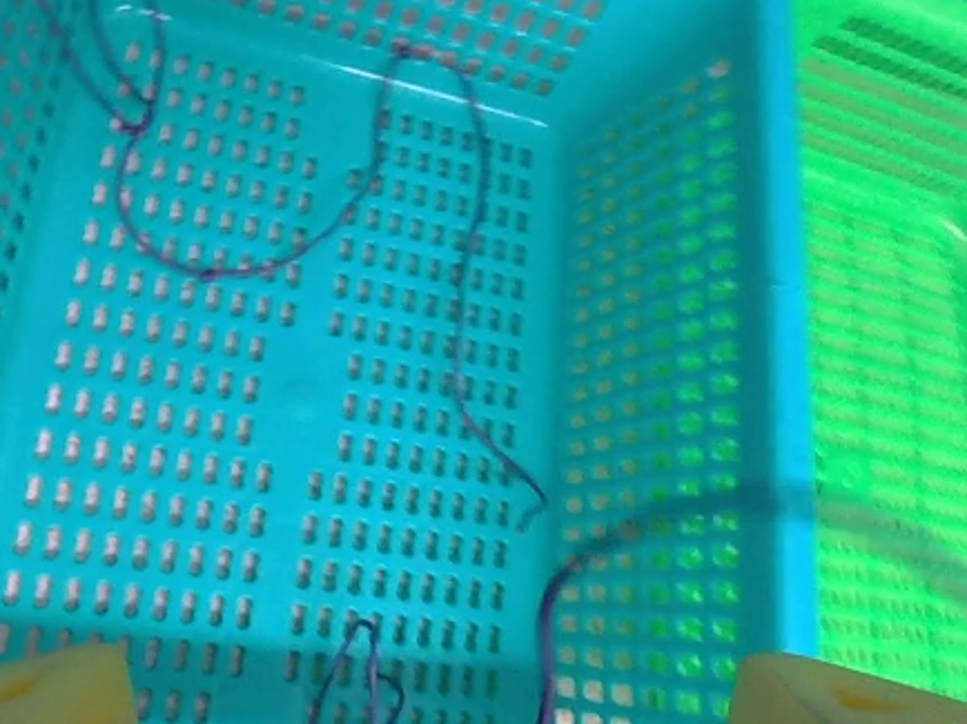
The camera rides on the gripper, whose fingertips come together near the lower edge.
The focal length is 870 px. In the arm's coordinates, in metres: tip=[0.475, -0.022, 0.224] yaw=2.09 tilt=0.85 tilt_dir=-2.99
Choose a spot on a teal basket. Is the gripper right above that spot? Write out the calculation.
Teal basket: at (1, 437)
Going straight down, the gripper lands at: (193, 659)
Error right in the image ≈ -0.065 m
Error up in the image ≈ 0.066 m
Image right, in the arm's axes = (cos(yaw), sin(yaw)) = (cos(2.09), sin(2.09)) = (-0.496, 0.868)
Image up, in the arm's axes = (-sin(yaw), cos(yaw)) = (-0.868, -0.496)
Move = error right × image right + error up × image up = -0.065 × (-0.496, 0.868) + 0.066 × (-0.868, -0.496) = (-0.025, -0.089) m
New position = tip + move = (0.475, -0.022) + (-0.025, -0.089) = (0.450, -0.111) m
Length of the move = √((-0.025)² + (-0.089)²) = 0.092 m
Lined up (within 0.02 m)? 0.092 ≥ 0.02, so no
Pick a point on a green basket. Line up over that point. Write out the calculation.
Green basket: at (965, 137)
Going straight down, the gripper lands at: (193, 659)
Error right in the image ≈ 0.331 m
Error up in the image ≈ 0.237 m
Image right, in the arm's axes = (cos(yaw), sin(yaw)) = (cos(2.09), sin(2.09)) = (-0.496, 0.868)
Image up, in the arm's axes = (-sin(yaw), cos(yaw)) = (-0.868, -0.496)
Move = error right × image right + error up × image up = 0.331 × (-0.496, 0.868) + 0.237 × (-0.868, -0.496) = (-0.370, 0.170) m
New position = tip + move = (0.475, -0.022) + (-0.370, 0.170) = (0.105, 0.148) m
Length of the move = √((-0.370)² + 0.170²) = 0.407 m
Lined up already (within 0.02 m)? 0.407 ≥ 0.02, so no
